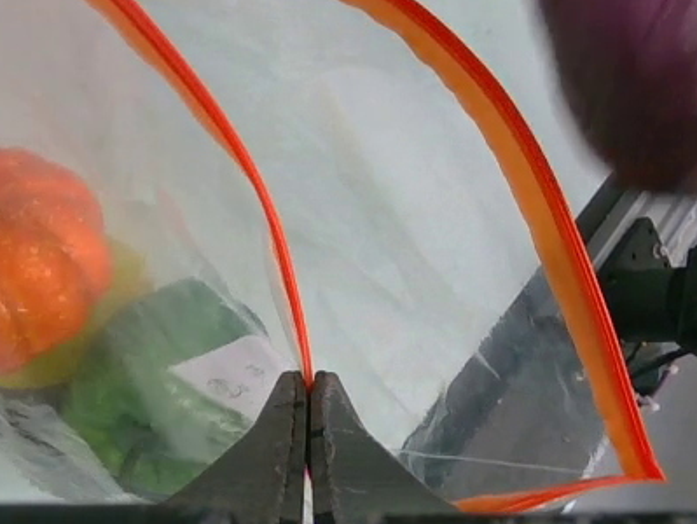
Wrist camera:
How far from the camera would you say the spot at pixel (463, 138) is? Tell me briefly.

Maybe 52.4 centimetres.

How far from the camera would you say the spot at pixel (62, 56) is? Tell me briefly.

Maybe 34.3 centimetres.

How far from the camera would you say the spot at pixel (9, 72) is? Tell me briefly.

Maybe 32.5 centimetres.

